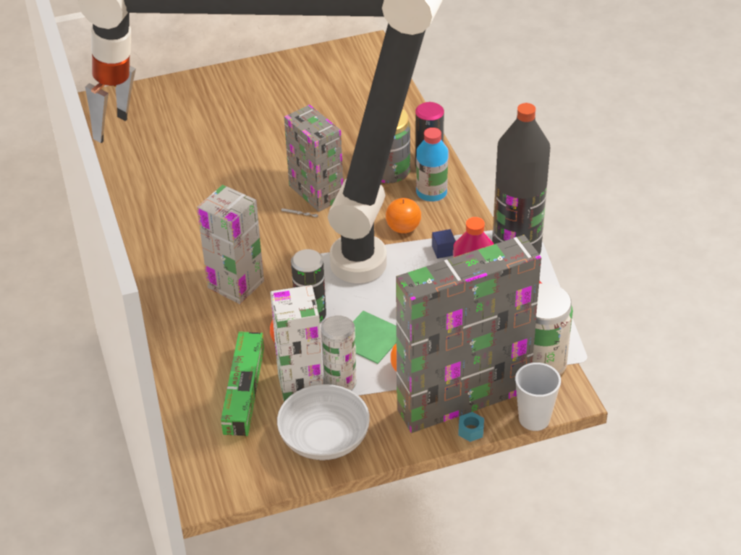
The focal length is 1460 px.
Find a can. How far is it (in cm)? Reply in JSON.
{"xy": [339, 352], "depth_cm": 227.3}
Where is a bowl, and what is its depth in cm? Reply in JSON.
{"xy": [323, 421], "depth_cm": 230.2}
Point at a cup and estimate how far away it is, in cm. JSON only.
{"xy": [536, 394], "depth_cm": 221.6}
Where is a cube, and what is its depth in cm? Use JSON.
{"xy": [443, 243], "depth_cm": 254.5}
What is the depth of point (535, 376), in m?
2.277
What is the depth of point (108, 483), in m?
3.107
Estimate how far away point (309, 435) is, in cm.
228.2
